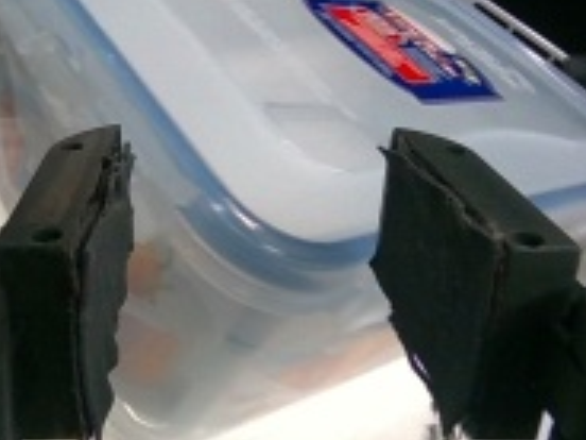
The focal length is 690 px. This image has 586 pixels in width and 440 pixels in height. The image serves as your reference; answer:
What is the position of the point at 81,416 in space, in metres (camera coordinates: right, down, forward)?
(-0.026, 0.024, 0.082)

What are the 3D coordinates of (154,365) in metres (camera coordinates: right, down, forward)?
(-0.027, 0.028, 0.135)

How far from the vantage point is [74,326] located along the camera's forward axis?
0.254 ft

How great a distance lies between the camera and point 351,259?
0.11 m

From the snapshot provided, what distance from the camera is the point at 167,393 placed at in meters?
0.14

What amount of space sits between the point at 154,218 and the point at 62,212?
36 mm

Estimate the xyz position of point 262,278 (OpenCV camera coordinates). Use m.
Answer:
(-0.005, 0.009, 0.103)

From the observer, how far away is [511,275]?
73 mm

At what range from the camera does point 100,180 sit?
0.09m

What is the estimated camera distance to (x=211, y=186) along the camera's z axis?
0.346 ft

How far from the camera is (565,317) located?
0.07 m

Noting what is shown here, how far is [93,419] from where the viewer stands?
3.31 inches

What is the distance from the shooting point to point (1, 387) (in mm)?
59
